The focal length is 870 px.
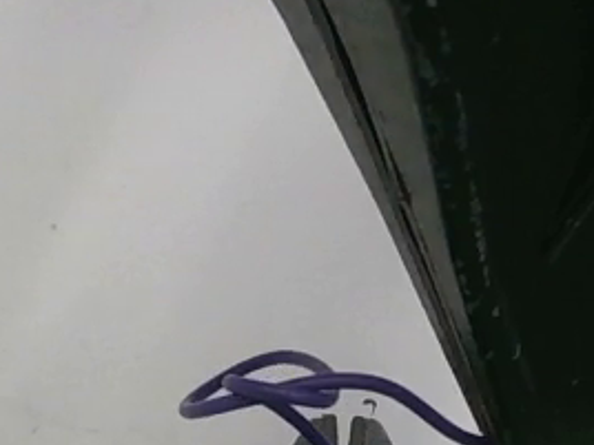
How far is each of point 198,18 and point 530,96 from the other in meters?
0.391

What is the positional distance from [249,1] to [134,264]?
0.518 feet

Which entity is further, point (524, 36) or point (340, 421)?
point (340, 421)

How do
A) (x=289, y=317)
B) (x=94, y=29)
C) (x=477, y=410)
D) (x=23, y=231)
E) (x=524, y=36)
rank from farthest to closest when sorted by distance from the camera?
(x=94, y=29)
(x=23, y=231)
(x=289, y=317)
(x=477, y=410)
(x=524, y=36)

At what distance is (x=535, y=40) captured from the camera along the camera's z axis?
76mm

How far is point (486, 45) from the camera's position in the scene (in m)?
0.074

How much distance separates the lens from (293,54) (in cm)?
42.2

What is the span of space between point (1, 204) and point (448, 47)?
0.366 metres

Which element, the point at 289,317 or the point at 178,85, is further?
the point at 178,85

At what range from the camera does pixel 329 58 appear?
0.089 metres

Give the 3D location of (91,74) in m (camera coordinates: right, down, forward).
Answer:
(-0.100, -0.072, 0.448)

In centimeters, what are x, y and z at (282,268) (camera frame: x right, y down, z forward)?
(-0.5, 1.9, 34.9)

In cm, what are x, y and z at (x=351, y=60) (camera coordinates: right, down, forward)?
(0.5, -1.5, 8.4)

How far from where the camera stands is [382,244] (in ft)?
1.131

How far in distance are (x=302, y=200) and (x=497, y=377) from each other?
27.3 cm

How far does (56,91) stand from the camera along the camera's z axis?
446 millimetres

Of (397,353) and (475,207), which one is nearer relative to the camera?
(475,207)

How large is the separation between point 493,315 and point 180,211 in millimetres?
298

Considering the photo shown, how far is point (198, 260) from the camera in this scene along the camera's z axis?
36.2 centimetres

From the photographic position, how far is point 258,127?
399mm

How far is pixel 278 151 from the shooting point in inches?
15.24

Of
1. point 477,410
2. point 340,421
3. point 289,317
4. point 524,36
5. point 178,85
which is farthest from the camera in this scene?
point 178,85

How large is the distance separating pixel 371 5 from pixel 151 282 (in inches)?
11.72
